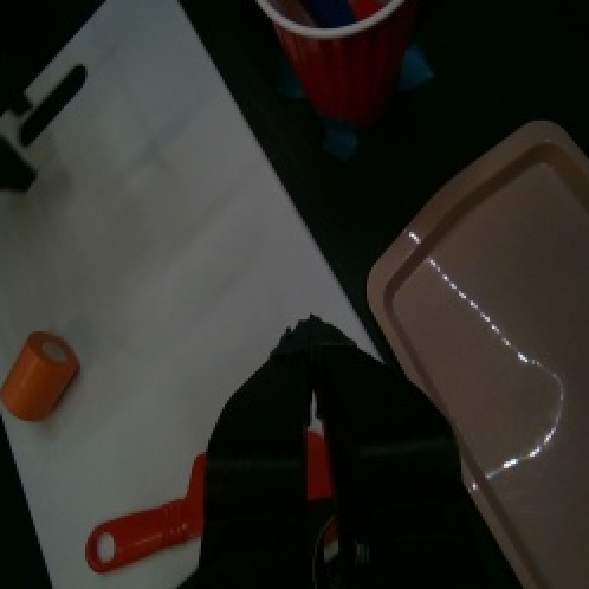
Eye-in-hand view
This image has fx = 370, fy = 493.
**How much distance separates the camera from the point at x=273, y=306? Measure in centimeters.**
I'd estimate 27.5 cm.

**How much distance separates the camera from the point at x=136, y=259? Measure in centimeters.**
I'd estimate 31.0 cm.

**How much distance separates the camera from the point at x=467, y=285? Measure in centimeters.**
I'd estimate 24.8 cm.

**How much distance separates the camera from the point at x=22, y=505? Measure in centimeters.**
I'd estimate 30.3 cm.

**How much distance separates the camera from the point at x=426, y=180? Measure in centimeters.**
I'd estimate 26.5 cm.

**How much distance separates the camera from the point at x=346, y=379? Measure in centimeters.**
I'd estimate 7.3 cm.

